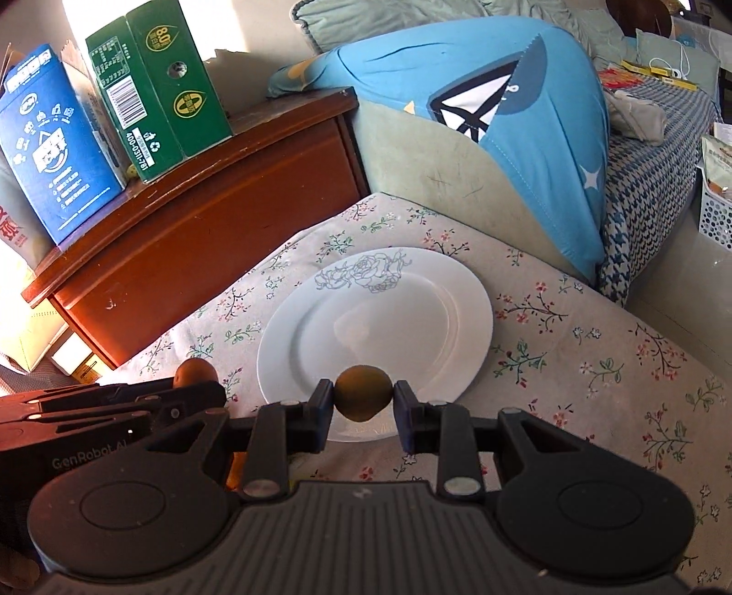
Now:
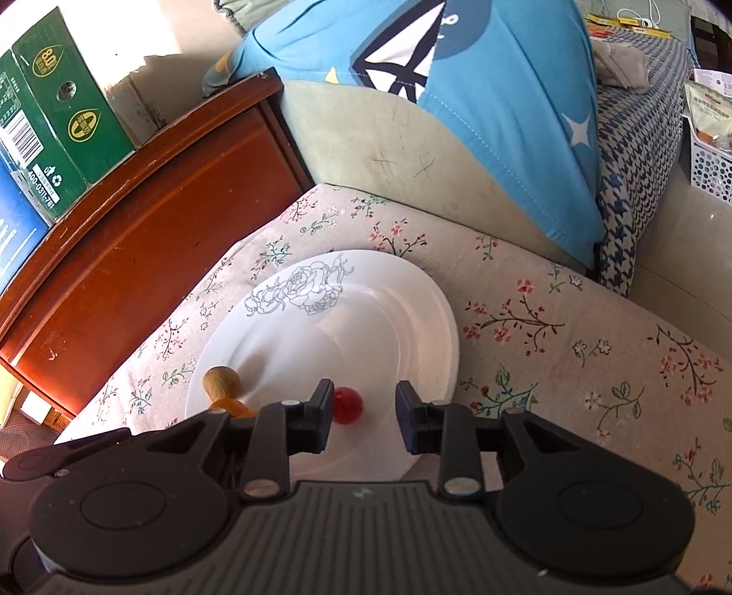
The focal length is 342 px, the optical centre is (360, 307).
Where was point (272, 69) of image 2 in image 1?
[351, 88]
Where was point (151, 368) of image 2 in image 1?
[212, 327]
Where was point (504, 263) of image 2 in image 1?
[527, 269]
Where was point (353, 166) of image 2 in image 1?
[411, 181]
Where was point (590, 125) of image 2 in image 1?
[599, 175]
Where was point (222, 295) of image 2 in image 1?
[289, 272]
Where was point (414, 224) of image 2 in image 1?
[460, 234]
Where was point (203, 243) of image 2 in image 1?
[272, 227]
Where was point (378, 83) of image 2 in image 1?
[449, 122]
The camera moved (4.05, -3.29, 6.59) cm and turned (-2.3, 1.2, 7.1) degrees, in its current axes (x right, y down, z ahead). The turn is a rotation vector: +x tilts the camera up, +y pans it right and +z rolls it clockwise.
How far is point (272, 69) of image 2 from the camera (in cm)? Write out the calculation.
Same point in image 1: (351, 88)
Lens distortion: too large to triangulate
Depth by eye ≈ 29.3 cm
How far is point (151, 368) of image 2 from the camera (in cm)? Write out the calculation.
Same point in image 1: (212, 327)
Lens distortion: too large to triangulate
Depth by eye ≈ 30.2 cm
